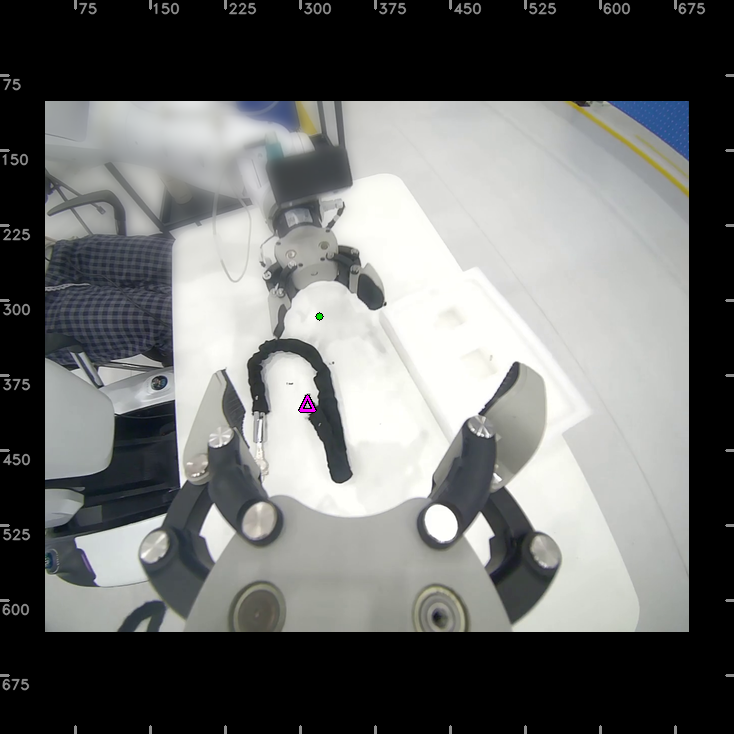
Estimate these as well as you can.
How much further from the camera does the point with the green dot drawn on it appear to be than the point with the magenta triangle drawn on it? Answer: ~7.5 cm
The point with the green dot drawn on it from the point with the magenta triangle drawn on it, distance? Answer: ~17.2 cm
